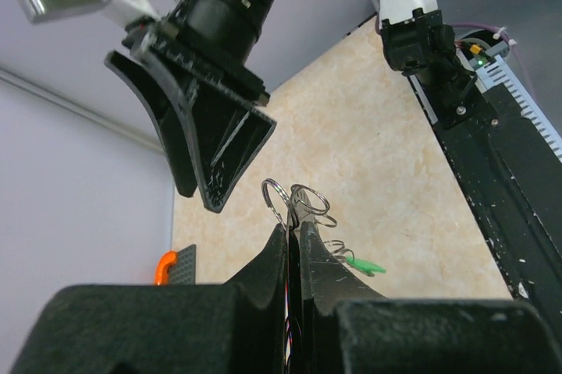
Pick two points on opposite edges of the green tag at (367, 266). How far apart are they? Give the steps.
Physical span ≈ 6.3 cm
Edge pixels: (346, 260), (384, 272)
Span in pixels = √((384 - 346)² + (272 - 260)²) = 40 px
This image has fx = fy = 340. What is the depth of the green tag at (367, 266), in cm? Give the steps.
Depth = focal length · physical span / span in pixels = 340 · 6.3 / 40 = 53.5 cm
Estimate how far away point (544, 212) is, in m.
0.406
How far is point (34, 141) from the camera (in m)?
0.764
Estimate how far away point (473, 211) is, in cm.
46.2
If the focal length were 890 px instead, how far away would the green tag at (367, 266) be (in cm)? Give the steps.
Depth = focal length · physical span / span in pixels = 890 · 6.3 / 40 = 140.2 cm
